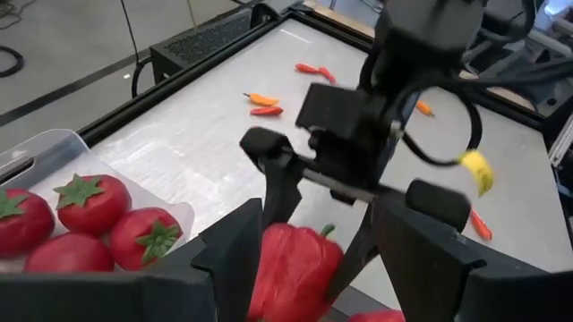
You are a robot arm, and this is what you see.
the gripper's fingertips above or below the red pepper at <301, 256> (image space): Above.
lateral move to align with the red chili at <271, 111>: 0.042 meters left.
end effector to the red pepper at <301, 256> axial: 0.066 meters.
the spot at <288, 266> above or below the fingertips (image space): Below.
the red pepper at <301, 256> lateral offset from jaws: 0.002 meters left.
